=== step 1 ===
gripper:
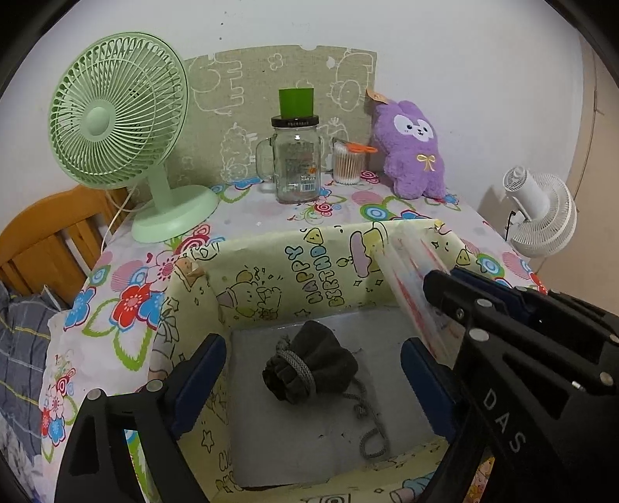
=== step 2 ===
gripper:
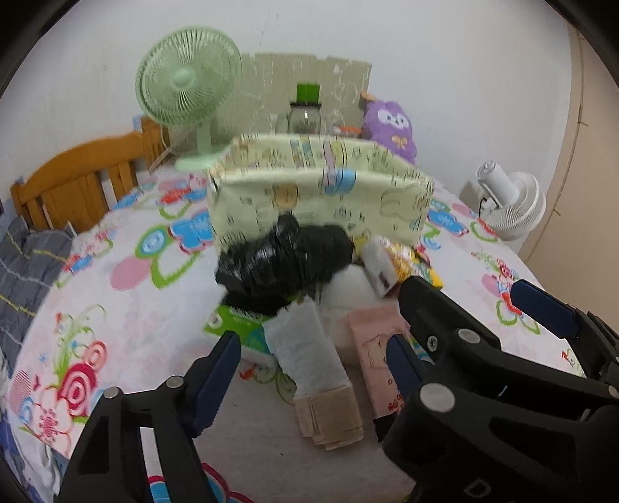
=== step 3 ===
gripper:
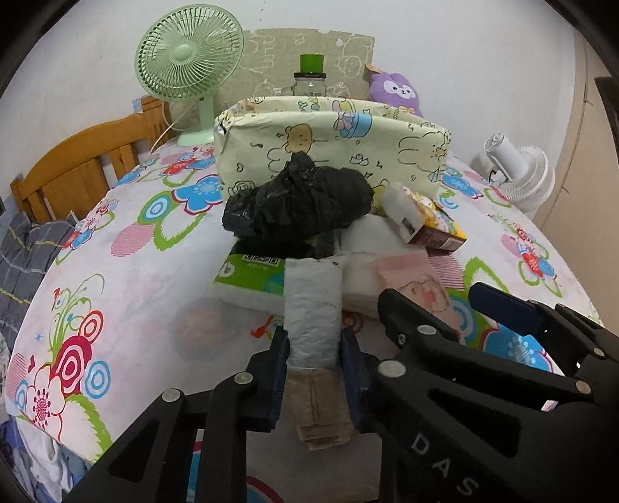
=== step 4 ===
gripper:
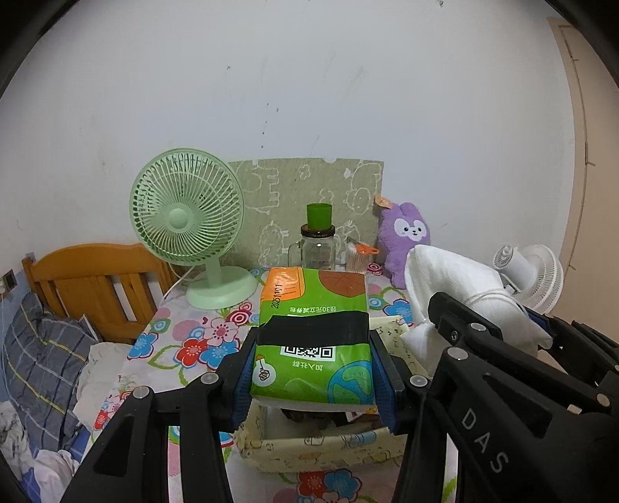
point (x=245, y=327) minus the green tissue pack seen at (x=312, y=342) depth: 313 mm
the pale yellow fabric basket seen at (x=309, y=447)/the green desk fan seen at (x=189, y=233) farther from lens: the green desk fan
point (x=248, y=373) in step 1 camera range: 162 mm
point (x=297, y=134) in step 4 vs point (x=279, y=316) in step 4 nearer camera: point (x=279, y=316) in step 4
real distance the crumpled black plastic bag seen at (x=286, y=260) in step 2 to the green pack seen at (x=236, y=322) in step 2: 53 mm
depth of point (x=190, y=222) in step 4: 348 mm
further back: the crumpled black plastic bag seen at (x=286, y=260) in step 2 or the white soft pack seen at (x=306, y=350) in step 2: the crumpled black plastic bag
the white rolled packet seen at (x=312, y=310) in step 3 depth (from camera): 101 mm
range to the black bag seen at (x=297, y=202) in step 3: 140 mm
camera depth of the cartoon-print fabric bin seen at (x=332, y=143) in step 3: 163 mm
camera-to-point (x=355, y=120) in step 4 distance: 518 mm
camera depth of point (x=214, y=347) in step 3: 122 mm
